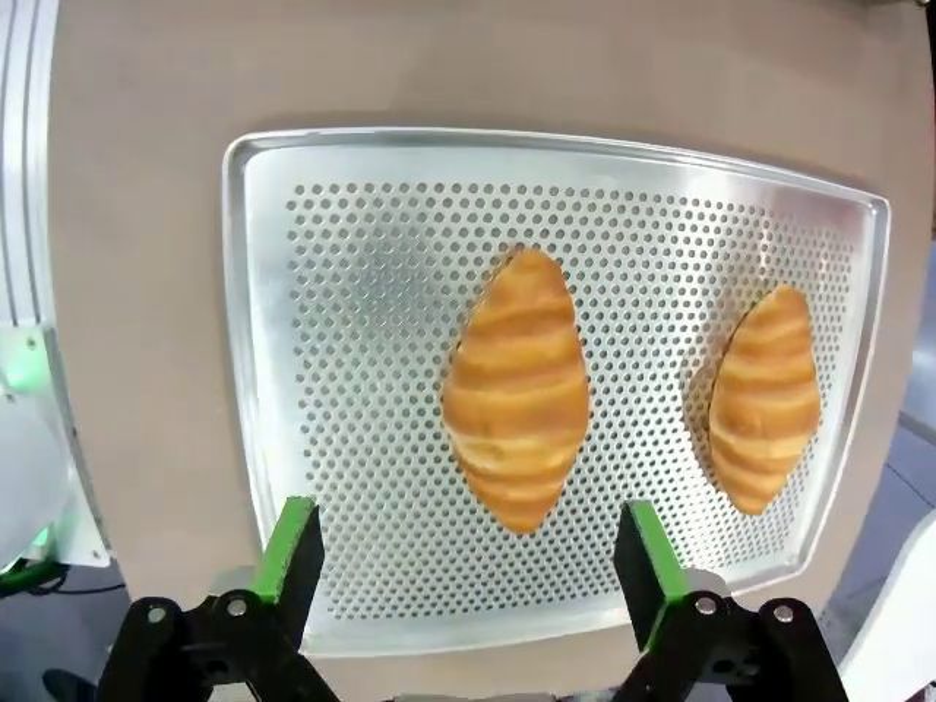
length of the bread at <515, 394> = 113 millimeters
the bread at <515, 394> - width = 68 millimeters
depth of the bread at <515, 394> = 230 millimeters
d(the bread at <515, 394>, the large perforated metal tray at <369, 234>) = 100 millimeters
